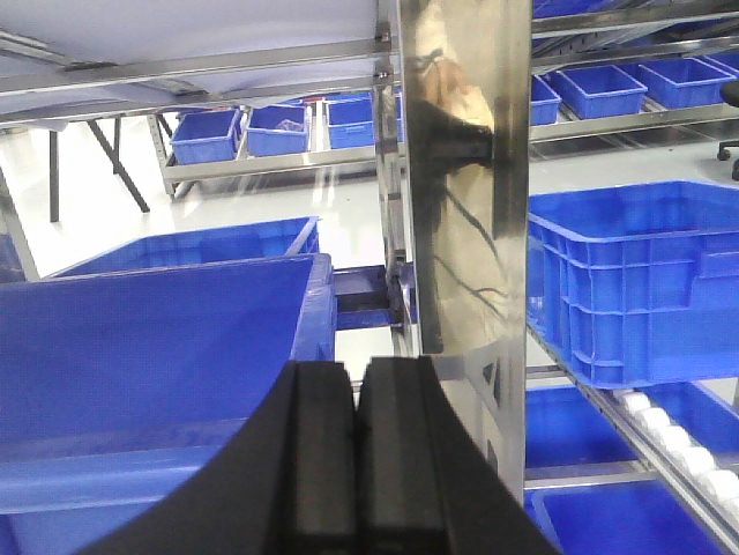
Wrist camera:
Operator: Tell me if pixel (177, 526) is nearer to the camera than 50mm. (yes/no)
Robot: No.
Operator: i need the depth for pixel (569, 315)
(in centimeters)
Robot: 60.8cm.
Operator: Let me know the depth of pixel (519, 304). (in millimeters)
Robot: 191mm.
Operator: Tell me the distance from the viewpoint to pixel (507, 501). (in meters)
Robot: 0.077m.
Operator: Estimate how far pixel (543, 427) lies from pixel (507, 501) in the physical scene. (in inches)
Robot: 42.1in.
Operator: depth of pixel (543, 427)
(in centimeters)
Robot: 105.5cm.
